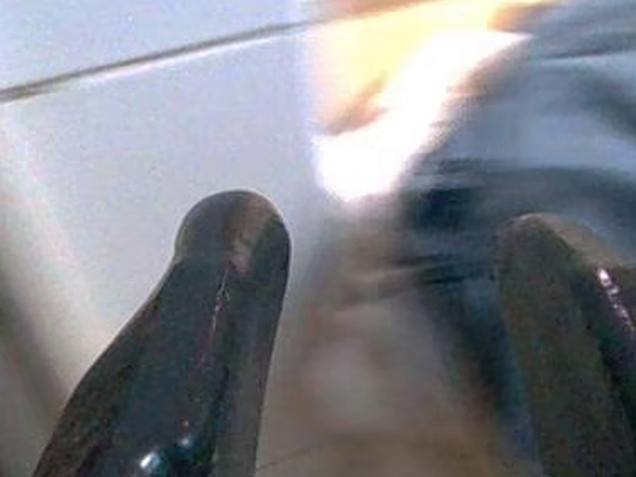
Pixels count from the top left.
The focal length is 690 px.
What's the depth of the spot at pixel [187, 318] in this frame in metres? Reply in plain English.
The z-distance from the camera to the spot at pixel [187, 318] is 0.070 m.
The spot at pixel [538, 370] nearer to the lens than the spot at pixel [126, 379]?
No.
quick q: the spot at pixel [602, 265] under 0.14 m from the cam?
Yes.
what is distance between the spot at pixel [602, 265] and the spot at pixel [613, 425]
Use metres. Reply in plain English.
Between the spot at pixel [602, 265] and the spot at pixel [613, 425], the distance is 0.018 m.
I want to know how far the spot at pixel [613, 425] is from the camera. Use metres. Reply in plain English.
Relative to the camera, the spot at pixel [613, 425] sits at a depth of 0.067 m.
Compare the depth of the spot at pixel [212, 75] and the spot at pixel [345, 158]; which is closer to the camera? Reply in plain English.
Of the spot at pixel [212, 75] and the spot at pixel [345, 158], the camera is closer to the spot at pixel [212, 75].
